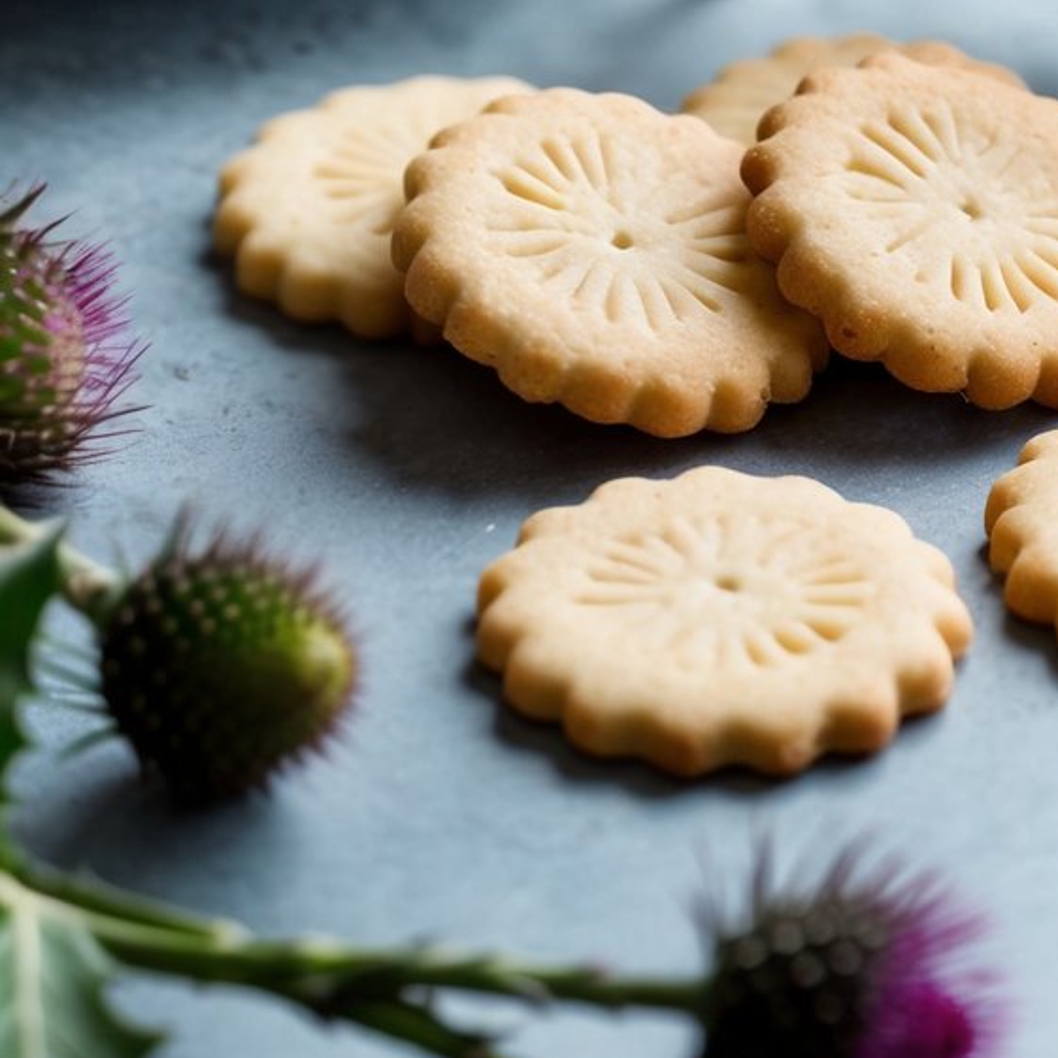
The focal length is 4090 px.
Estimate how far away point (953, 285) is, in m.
0.57
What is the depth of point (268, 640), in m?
0.48
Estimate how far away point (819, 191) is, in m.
0.57
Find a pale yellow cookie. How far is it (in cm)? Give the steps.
Position in the image: (721, 621)
Opposite edges: (481, 615), (968, 630)
Size in the image = sqrt((968 - 481)^2 + (630 - 615)^2) = 487 px
True size ≈ 6.2 cm
Depth = focal length * true size / size in the image = 4090 * 6.2 / 487 = 52.1 cm
